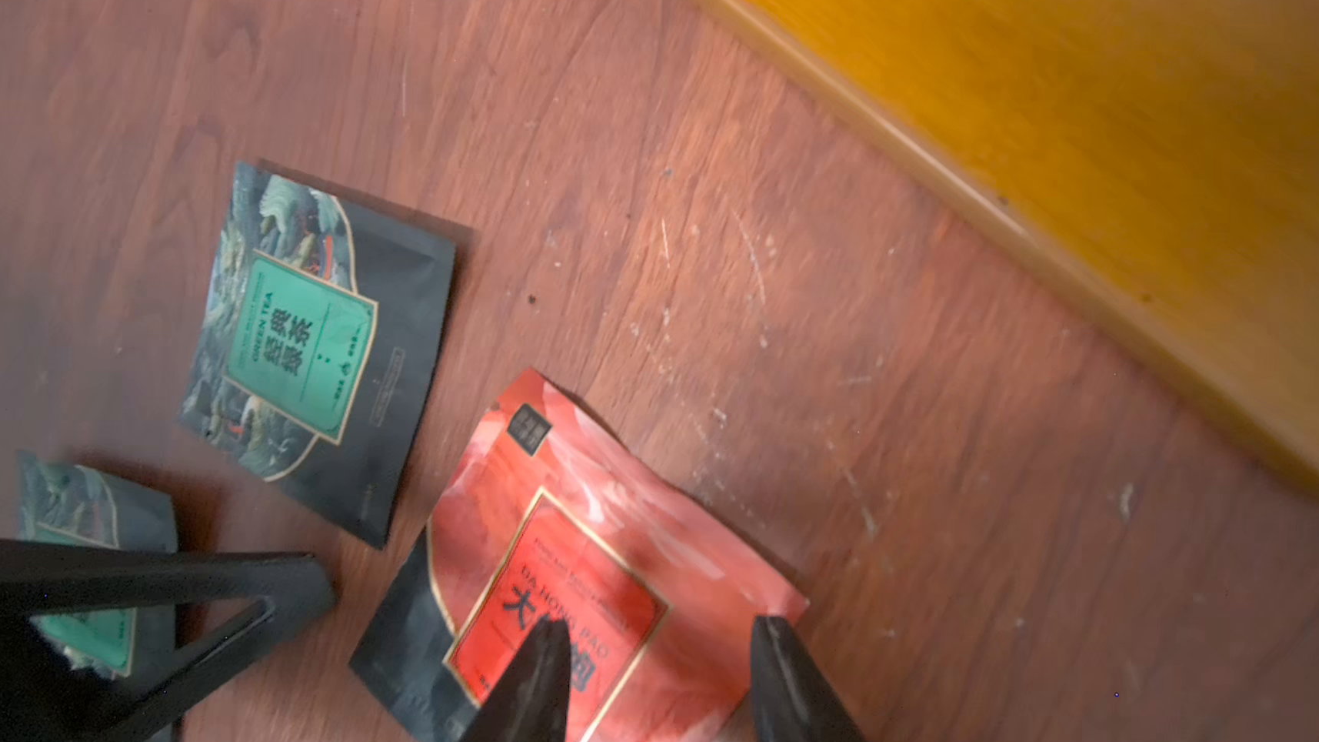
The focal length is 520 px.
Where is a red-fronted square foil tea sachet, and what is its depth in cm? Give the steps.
Position in the image: (562, 533)
Edges: (428, 523), (717, 732)
Apparent span = √((717 − 428)² + (732 − 523)²) = 357 px
Real span ≈ 8.2 cm
Depth = focal length × real span / apparent span = 520 × 8.2 / 357 = 11.9 cm
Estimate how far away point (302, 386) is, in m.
0.144
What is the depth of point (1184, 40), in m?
0.080
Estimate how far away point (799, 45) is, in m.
0.098
